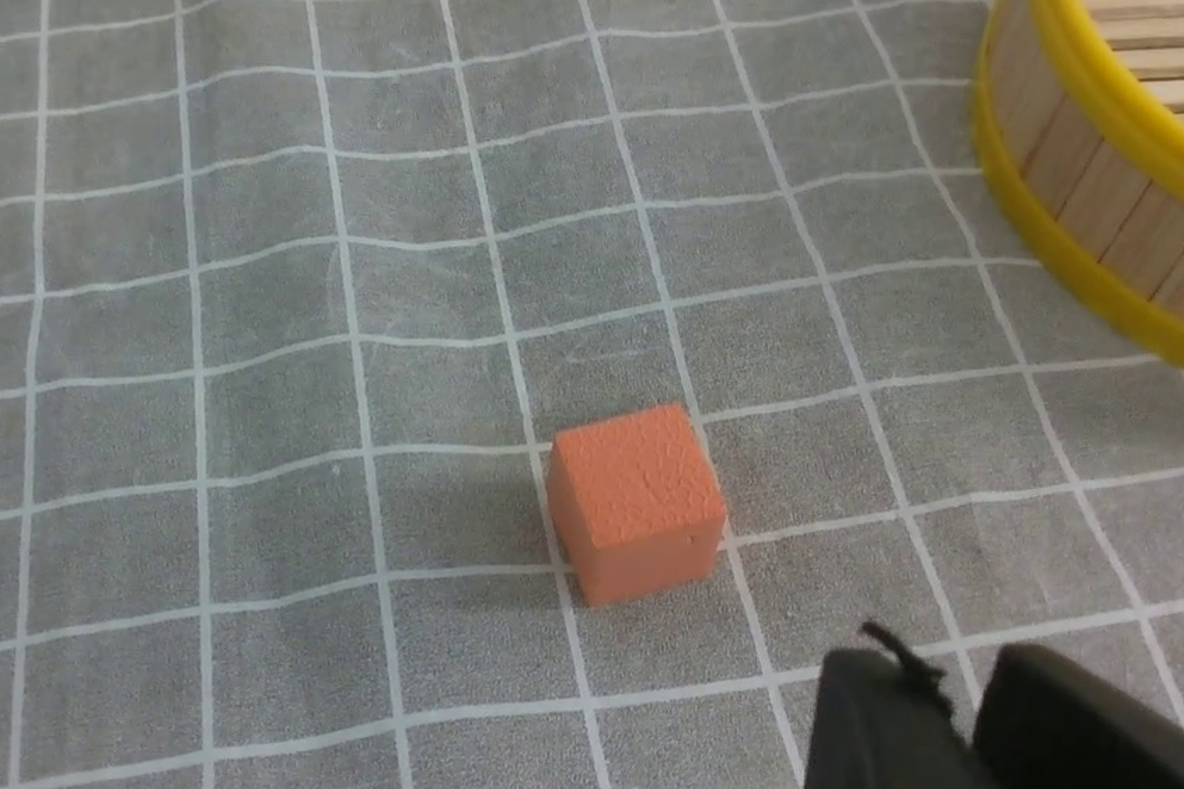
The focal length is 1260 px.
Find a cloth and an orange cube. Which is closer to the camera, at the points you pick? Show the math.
Cloth: pixel (109, 325), depth ≈ 38.7 cm
Orange cube: pixel (638, 502), depth ≈ 31.4 cm
Comparison: 31.4 < 38.7
Answer: orange cube
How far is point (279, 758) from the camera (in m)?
0.32
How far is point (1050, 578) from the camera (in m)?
0.33
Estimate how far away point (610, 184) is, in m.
0.41
